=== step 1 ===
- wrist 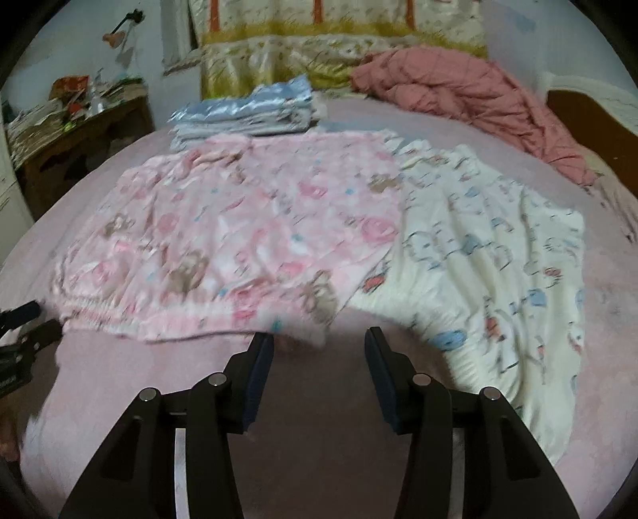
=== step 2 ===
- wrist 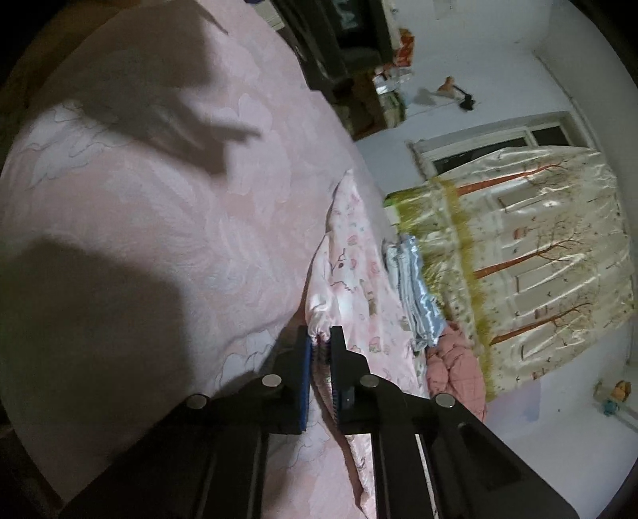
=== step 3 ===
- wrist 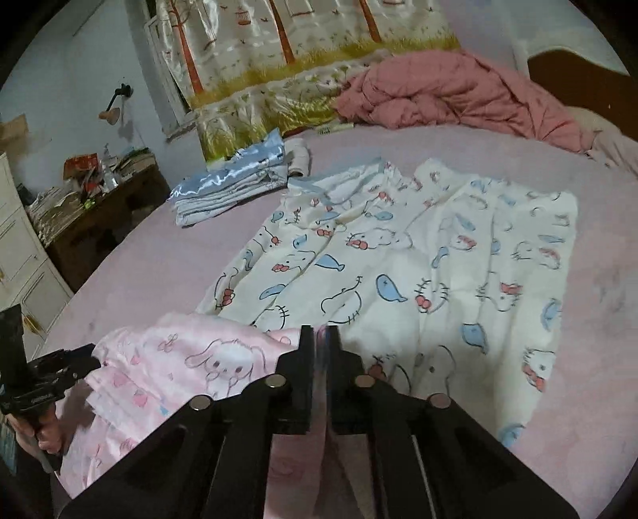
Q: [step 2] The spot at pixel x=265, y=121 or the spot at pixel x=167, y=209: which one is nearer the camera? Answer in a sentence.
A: Comparing the spot at pixel x=265, y=121 and the spot at pixel x=167, y=209, the smaller distance from the camera belongs to the spot at pixel x=167, y=209.
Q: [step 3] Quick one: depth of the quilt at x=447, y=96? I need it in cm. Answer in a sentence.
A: Measured from the camera, the quilt at x=447, y=96 is 61.2 cm away.
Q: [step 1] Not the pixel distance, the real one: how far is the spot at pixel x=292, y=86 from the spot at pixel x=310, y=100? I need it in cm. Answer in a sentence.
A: The estimated distance from the spot at pixel x=310, y=100 to the spot at pixel x=292, y=86 is 6.3 cm.
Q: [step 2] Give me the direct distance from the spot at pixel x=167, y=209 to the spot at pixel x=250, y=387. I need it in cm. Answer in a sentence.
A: Measured point to point, the spot at pixel x=167, y=209 and the spot at pixel x=250, y=387 are 6.9 cm apart.
